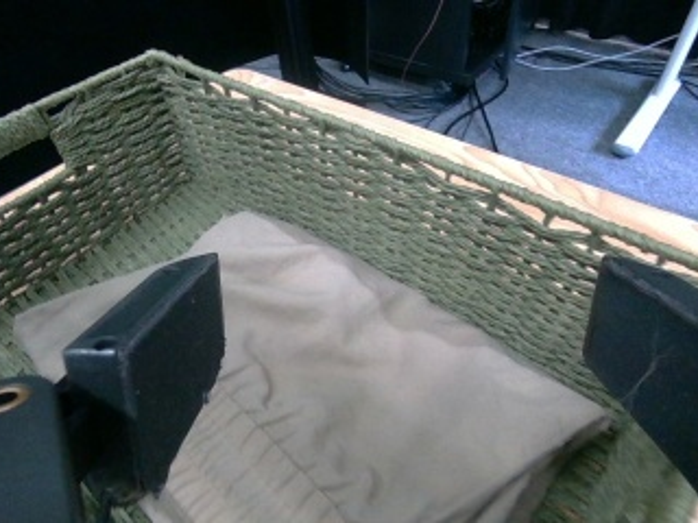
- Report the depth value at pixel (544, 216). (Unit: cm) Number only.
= 21.9
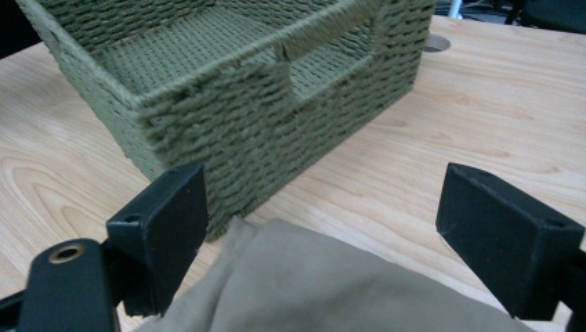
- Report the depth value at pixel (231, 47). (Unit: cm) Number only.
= 40.1
